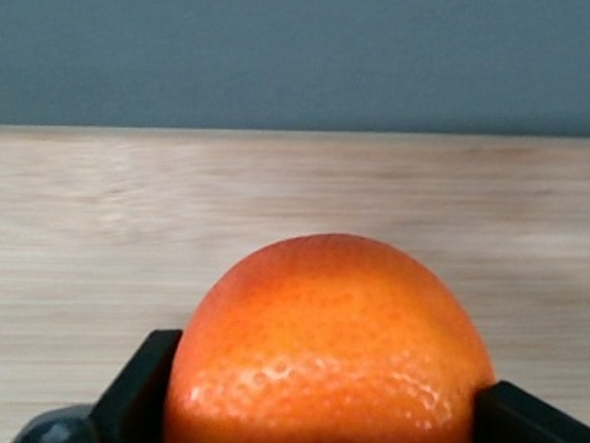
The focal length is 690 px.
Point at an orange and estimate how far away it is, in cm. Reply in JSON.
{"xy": [330, 373], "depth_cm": 12.5}
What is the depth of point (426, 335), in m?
0.13
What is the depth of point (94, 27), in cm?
21.6
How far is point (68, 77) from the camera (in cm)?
21.9
